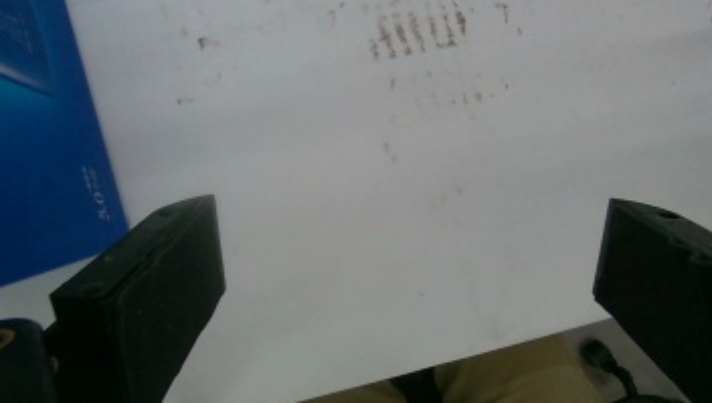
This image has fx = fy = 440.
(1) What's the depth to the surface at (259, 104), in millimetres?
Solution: roughly 300 mm
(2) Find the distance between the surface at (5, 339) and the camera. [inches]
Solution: roughly 2.4 in
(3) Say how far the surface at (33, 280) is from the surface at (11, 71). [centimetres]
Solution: roughly 14.8 cm
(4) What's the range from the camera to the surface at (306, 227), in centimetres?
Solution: roughly 30.8 cm
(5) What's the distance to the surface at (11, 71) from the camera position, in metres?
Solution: roughly 0.213 m
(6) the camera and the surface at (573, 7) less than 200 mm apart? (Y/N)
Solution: N
